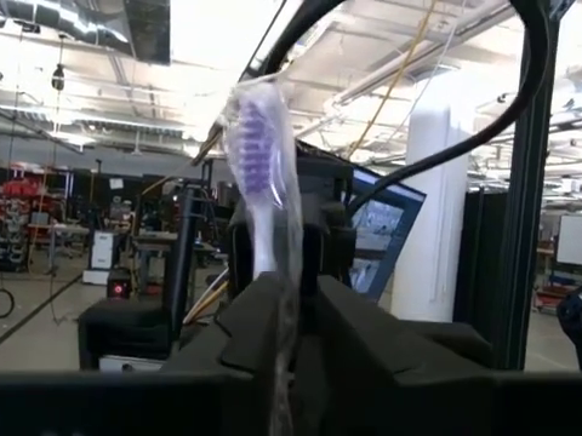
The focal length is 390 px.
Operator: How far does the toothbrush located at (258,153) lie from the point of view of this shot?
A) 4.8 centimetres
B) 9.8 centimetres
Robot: B)
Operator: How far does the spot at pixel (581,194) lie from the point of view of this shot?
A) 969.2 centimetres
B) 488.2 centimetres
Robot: B)
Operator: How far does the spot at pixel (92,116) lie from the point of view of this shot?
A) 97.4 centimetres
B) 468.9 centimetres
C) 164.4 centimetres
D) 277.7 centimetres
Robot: B)
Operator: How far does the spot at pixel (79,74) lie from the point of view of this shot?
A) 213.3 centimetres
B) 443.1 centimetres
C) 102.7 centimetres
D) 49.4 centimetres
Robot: B)
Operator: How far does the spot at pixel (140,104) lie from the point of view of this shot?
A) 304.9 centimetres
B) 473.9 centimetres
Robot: B)
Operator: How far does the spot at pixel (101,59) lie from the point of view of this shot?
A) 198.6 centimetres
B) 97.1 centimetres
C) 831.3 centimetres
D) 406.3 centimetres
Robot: D)
